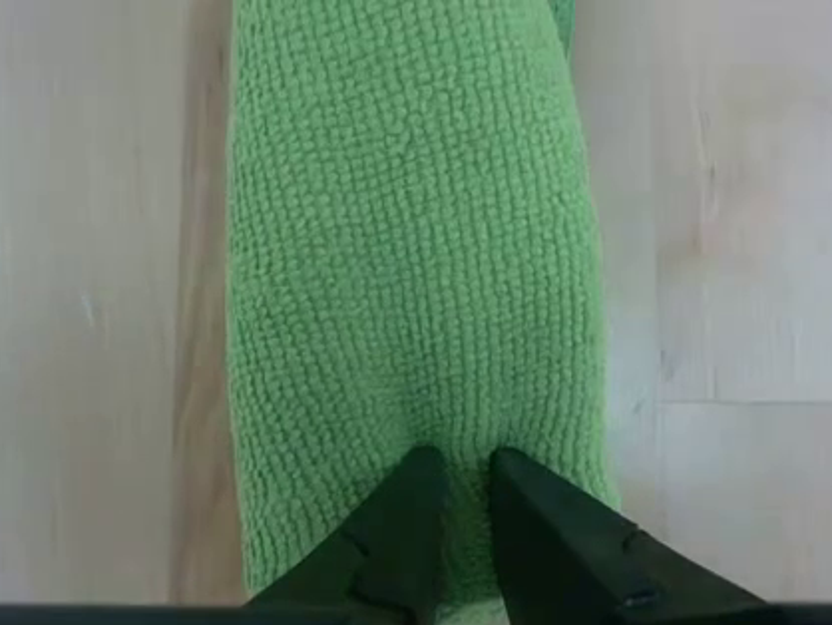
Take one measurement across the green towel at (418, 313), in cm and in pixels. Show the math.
True size ≈ 6.0 cm
Edges: (230, 322), (600, 305)
Size in the image = √((600 - 230)² + (322 - 305)²) = 370 px
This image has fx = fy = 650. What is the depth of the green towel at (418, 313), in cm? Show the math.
Depth = focal length × true size / size in the image = 650 × 6.0 / 370 = 10.5 cm
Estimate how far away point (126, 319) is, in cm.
11.0
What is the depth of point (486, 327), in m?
0.103
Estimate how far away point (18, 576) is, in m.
0.106
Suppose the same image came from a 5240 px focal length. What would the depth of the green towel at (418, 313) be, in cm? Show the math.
Depth = focal length × true size / size in the image = 5240 × 6.0 / 370 = 85.0 cm
